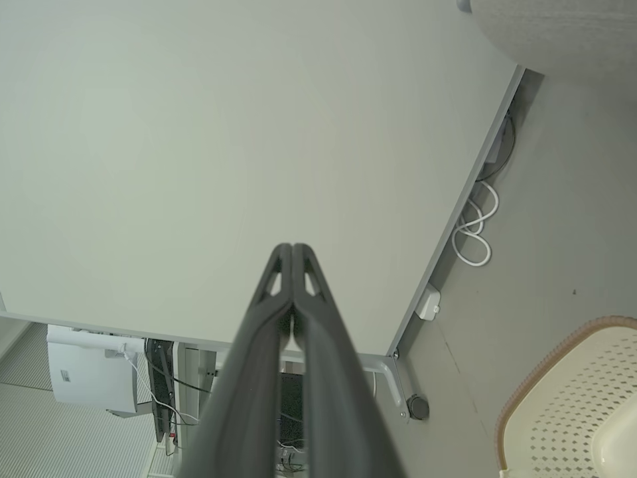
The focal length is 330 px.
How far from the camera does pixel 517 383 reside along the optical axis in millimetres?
642

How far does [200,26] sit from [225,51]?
0.196 ft

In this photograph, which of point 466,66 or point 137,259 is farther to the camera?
point 137,259

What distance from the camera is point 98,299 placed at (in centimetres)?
86.0

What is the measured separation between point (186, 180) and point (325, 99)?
1.144 feet

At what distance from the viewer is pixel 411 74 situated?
0.638 metres

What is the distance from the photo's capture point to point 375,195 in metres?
0.765

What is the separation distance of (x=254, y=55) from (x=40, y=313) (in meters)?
0.932

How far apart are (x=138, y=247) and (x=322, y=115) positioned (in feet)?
1.808

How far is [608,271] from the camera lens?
19.84 inches

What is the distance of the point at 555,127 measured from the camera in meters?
0.632

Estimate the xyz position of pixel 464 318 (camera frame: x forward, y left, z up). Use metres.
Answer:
(0.830, -0.362, -0.197)

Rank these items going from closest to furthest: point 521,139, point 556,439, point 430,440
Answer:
point 556,439, point 521,139, point 430,440

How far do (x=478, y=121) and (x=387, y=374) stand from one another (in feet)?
2.482

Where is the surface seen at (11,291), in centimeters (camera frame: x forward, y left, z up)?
(82.3, 85.9, -14.9)

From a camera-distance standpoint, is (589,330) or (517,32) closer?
(517,32)

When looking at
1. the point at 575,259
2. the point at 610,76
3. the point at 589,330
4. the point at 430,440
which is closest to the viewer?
the point at 610,76

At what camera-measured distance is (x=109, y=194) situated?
0.706 meters

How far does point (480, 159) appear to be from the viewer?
0.740m

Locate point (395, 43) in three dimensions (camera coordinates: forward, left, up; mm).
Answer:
(608, -143, 366)

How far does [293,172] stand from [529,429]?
0.602m

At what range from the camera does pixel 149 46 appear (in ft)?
1.868

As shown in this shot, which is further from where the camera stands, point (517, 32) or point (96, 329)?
point (96, 329)
